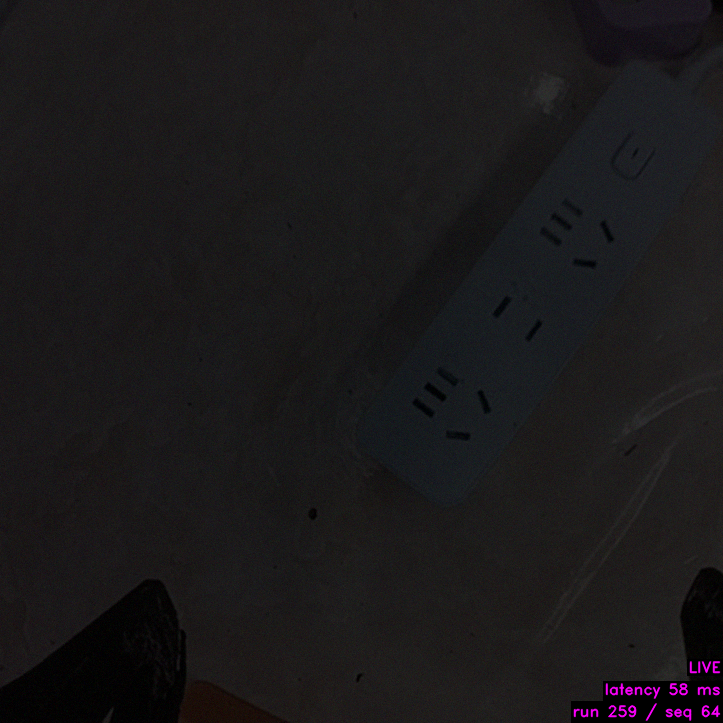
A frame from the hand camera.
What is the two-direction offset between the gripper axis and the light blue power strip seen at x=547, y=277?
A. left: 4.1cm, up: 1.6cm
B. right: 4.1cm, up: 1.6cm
B. right: 4.1cm, up: 1.6cm
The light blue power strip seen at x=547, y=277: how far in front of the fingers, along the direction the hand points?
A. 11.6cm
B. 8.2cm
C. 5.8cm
A. 11.6cm
